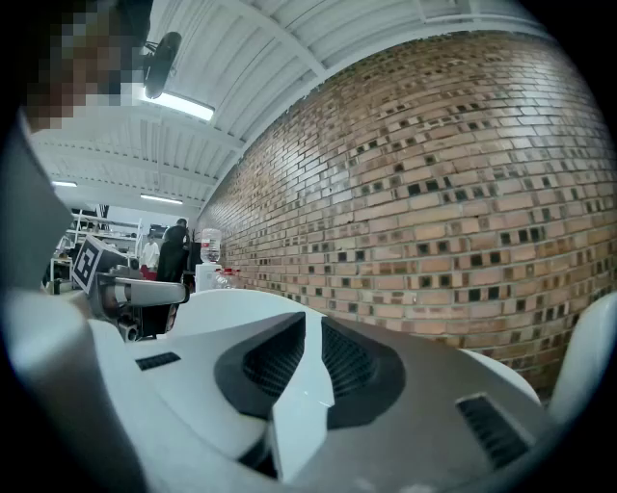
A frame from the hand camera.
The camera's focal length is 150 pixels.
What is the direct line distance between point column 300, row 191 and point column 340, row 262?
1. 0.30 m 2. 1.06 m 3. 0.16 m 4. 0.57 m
4. 0.57 m
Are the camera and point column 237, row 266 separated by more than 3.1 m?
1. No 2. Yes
1. No
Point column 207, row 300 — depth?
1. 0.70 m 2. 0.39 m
1. 0.70 m
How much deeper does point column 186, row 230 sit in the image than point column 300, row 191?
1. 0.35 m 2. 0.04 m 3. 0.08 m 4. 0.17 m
4. 0.17 m
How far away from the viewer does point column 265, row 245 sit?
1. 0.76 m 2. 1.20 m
2. 1.20 m
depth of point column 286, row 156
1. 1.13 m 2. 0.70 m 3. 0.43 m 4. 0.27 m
1. 1.13 m
